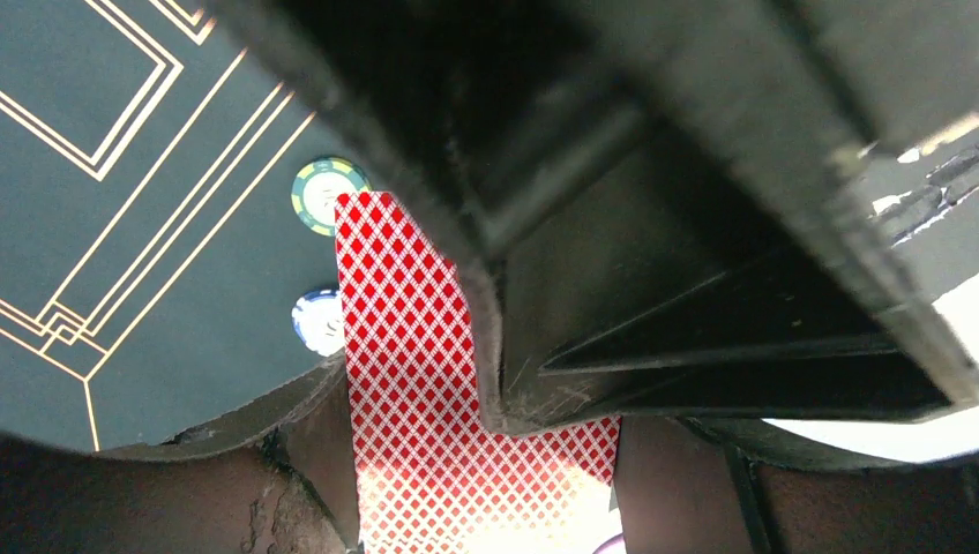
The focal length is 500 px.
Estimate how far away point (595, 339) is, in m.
0.07
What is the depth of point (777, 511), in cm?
5.7
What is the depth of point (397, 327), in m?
0.10
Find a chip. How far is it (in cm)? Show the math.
Position in the image: (331, 178)
Endpoints: (303, 221), (348, 162)
Span in the image = √((348 − 303)² + (221 − 162)²) = 74 px
Real span ≈ 4.0 cm
Depth = focal length × real span / span in the image = 500 × 4.0 / 74 = 27.0 cm
